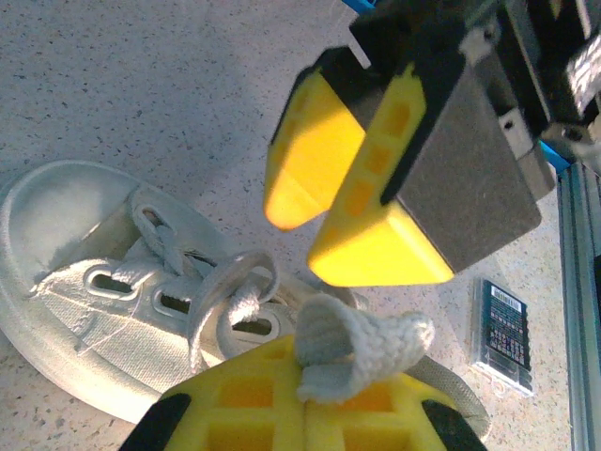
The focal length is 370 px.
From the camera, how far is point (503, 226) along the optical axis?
0.103 m

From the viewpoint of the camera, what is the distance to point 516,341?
0.984ft

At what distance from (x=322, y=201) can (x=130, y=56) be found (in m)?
0.237

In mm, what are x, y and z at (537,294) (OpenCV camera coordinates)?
(238, 70, 364)

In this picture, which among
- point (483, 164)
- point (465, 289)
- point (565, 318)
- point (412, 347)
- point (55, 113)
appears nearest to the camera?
point (412, 347)

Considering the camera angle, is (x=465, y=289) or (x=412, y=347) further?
(x=465, y=289)

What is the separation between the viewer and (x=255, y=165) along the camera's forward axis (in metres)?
0.292

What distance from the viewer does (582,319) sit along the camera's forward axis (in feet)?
1.233

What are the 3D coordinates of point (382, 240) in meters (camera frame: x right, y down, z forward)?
(0.021, 0.004, 0.094)

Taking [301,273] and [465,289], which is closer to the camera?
[301,273]

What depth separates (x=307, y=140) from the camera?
14.8cm

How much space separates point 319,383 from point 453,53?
0.257 ft

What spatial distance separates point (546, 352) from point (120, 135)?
0.395 m

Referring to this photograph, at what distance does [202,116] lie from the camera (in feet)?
0.968

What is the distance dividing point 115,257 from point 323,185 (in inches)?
3.85

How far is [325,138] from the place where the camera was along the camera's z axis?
0.151m

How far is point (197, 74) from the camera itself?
31.8cm
